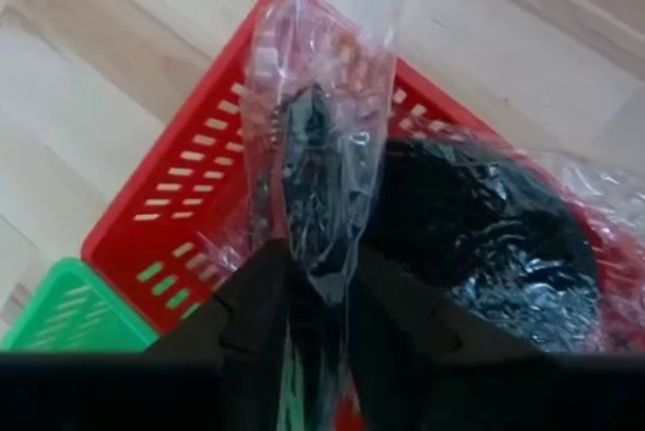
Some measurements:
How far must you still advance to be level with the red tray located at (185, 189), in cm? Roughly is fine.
6 centimeters more.
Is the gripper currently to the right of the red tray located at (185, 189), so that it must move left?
yes
